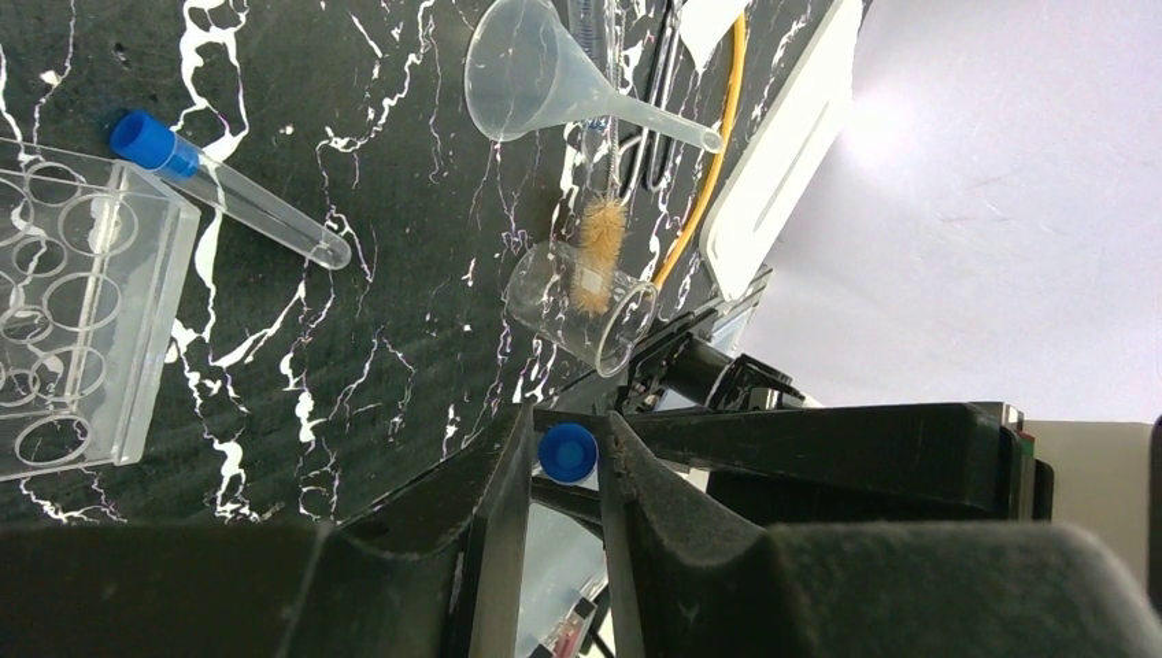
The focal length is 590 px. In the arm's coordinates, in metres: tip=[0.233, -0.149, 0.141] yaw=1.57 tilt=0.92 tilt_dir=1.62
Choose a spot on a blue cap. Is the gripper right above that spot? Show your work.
Blue cap: at (569, 450)
Going straight down, the gripper lands at: (281, 226)
Offset right in the picture ≈ -0.012 m (as if seen from straight overhead; perspective puts the point's pixel right of the landing spot)
Offset up in the picture ≈ 0.005 m (as if seen from straight overhead; perspective puts the point's pixel below the landing spot)
Picture right, in the arm's axes = (cos(yaw), sin(yaw)) = (cos(1.57), sin(1.57)) = (0.001, 1.000)
Picture up, in the arm's axes = (-sin(yaw), cos(yaw)) = (-1.000, 0.001)
Move = offset right × picture right + offset up × picture up = -0.012 × (0.001, 1.000) + 0.005 × (-1.000, 0.001) = (-0.005, -0.012) m
Goal = tip + move = (0.233, -0.149) + (-0.005, -0.012) = (0.228, -0.161) m
Length of the move = √((-0.005)² + (-0.012)²) = 0.013 m
Lined up (within 0.02 m)? 0.013 < 0.02, so yes
